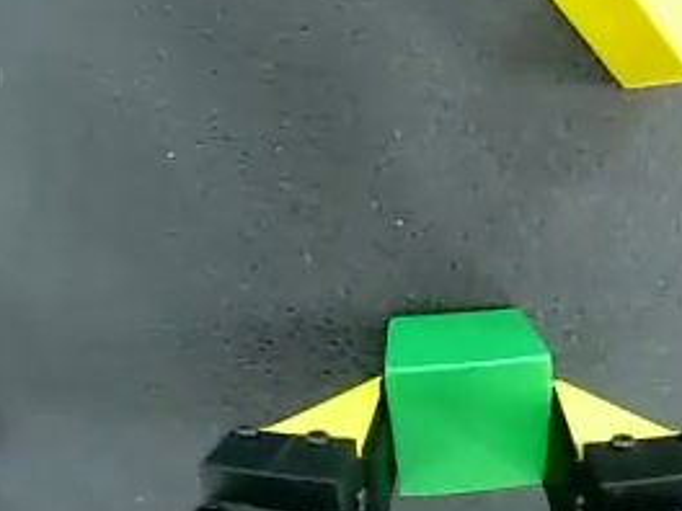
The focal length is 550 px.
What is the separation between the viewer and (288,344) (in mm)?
122

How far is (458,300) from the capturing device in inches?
4.65

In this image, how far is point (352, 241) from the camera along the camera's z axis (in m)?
0.116

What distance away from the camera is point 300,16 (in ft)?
0.348

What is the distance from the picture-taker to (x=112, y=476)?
0.437ft

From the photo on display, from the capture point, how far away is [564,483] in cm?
8.3

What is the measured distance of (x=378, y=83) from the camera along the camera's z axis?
109 mm

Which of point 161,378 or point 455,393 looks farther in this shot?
point 161,378

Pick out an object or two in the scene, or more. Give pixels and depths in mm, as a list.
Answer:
- green cube (468, 398): 93 mm

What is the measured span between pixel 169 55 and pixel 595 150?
3.82 inches

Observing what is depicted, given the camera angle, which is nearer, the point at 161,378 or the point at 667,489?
the point at 667,489

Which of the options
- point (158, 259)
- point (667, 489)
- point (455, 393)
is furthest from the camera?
point (158, 259)

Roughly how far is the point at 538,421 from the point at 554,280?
1.46 inches

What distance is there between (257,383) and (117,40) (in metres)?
0.083

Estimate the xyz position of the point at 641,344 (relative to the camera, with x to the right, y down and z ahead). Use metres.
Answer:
(0.073, 0.024, 0.119)

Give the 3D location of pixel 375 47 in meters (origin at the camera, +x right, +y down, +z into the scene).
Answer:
(0.006, -0.043, 0.107)

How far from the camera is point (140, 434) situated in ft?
0.424

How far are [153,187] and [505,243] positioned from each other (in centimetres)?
7.8
